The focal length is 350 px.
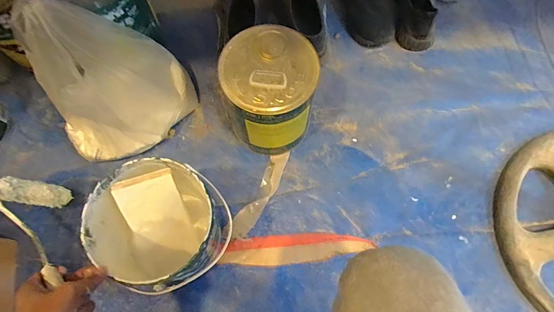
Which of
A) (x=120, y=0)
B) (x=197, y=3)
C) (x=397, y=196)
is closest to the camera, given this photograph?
(x=120, y=0)

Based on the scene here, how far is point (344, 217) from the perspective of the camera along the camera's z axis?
686 mm

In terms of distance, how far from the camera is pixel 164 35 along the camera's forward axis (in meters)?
0.77

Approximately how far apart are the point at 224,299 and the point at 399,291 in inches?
16.76

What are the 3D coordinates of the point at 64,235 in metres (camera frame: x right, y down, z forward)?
(-0.417, 0.157, 0.684)

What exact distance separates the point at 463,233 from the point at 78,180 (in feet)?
2.47

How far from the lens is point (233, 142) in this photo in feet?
2.43

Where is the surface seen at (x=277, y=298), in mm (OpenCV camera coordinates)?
(0, 264, 644)

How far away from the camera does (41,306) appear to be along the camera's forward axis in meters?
0.36

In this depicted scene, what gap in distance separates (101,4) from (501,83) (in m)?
0.83

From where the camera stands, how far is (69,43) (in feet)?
1.71

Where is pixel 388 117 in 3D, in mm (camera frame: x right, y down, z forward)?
(241, -83, 755)

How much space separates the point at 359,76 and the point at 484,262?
45.1cm

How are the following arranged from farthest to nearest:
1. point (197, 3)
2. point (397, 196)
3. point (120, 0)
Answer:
point (197, 3) > point (397, 196) > point (120, 0)

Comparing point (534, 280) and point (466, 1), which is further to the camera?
point (466, 1)

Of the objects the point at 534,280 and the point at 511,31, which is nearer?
the point at 534,280

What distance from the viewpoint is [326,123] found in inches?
29.56

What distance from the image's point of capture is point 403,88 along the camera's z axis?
774mm

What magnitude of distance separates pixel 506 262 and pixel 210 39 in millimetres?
775

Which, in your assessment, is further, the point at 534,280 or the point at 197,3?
the point at 197,3

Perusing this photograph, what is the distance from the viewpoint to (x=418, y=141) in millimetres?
740

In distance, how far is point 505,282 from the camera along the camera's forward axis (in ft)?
2.10

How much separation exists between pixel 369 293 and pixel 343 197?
40.2 centimetres
